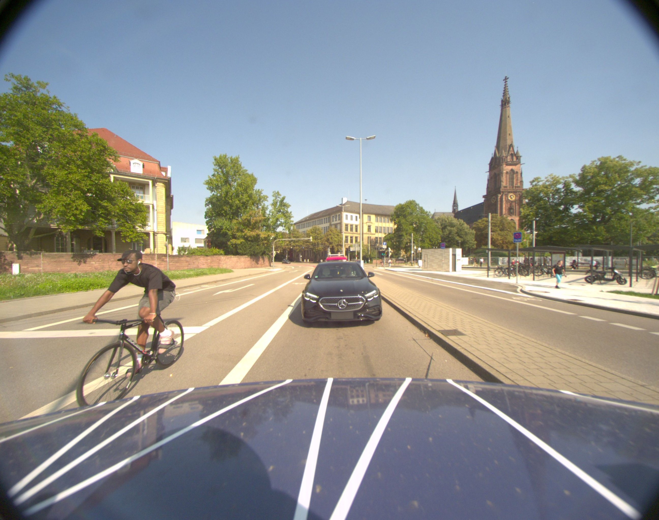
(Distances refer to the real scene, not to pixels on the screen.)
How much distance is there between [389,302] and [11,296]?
14609mm

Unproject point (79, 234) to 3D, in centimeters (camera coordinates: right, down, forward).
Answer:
(-3688, -404, 3402)

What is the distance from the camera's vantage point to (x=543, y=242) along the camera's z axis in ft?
168

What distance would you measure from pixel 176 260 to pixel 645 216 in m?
40.0

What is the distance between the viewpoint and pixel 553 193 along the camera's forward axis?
51896 mm

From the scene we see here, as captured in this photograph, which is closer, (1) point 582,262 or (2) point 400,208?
(1) point 582,262

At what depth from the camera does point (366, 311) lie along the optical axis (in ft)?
16.8

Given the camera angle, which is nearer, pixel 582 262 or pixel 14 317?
pixel 14 317

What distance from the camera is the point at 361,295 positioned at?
5.28 metres

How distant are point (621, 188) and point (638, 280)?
44.4m

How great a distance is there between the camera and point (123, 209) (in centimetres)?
2691

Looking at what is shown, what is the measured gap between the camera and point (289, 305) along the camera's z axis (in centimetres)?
868

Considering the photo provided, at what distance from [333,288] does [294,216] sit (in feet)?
142

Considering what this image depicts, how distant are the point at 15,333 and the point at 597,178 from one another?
68.0 meters

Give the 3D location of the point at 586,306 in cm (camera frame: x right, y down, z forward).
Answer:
(857, 146, 776)

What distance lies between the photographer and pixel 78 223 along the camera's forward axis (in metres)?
23.3

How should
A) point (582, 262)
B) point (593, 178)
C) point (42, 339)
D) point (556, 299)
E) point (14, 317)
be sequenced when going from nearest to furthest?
point (42, 339)
point (14, 317)
point (556, 299)
point (582, 262)
point (593, 178)

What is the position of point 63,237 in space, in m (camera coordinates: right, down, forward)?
(-36.50, -3.41, 31.65)

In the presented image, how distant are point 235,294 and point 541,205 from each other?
65507 mm

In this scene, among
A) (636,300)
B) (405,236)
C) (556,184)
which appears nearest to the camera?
(636,300)

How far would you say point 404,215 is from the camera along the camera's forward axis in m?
75.1

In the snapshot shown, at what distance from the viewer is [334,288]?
5676 mm

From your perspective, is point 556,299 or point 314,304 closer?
point 314,304
